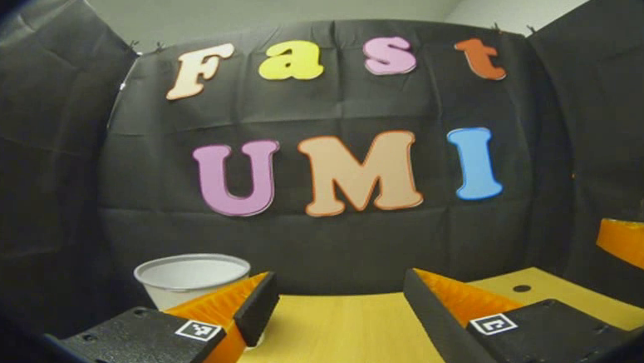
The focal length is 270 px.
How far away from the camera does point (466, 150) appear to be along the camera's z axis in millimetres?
637

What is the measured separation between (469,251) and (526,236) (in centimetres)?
20.3

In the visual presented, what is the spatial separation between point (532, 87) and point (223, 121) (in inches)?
38.39

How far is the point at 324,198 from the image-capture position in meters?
0.67

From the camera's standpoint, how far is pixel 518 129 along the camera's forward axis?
24.63 inches

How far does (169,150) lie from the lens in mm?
695

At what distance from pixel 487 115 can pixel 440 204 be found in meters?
0.34

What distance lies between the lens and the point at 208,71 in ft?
2.33

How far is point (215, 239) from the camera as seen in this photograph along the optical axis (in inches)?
26.72

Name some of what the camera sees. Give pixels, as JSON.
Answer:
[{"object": "yellow wooden desktop", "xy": [336, 338]}, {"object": "white ribbed bin", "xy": [188, 277]}]

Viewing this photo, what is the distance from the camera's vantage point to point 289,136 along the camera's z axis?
68.3 centimetres

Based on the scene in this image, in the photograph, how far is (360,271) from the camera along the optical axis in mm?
659

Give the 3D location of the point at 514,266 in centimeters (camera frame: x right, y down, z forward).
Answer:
(57.9, 30.3, 61.2)

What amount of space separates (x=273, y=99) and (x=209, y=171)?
11.17 inches

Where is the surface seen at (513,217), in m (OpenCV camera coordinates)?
(0.547, 0.125, 0.616)
